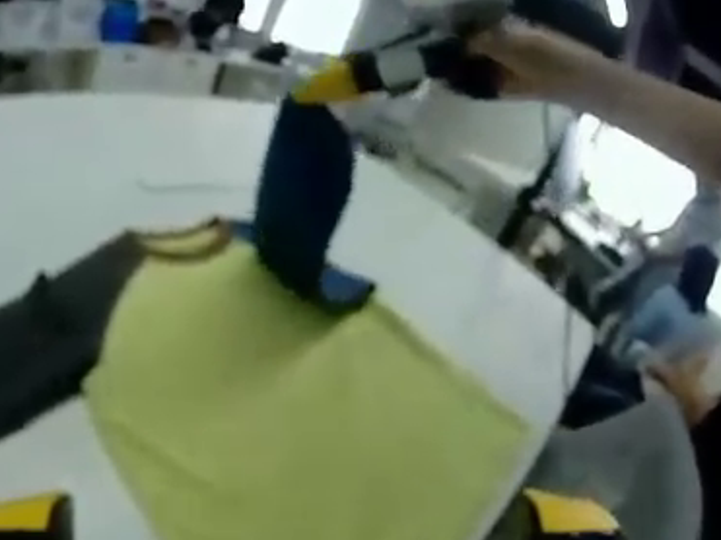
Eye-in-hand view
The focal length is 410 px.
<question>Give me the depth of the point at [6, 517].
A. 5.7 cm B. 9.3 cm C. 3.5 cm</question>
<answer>A. 5.7 cm</answer>
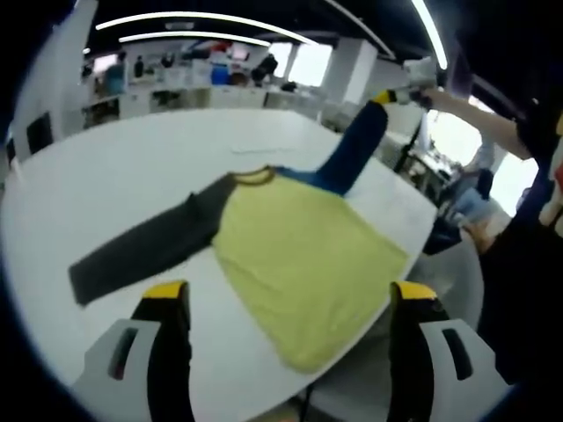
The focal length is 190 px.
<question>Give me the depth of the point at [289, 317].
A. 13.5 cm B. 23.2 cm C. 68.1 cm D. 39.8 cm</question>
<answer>B. 23.2 cm</answer>
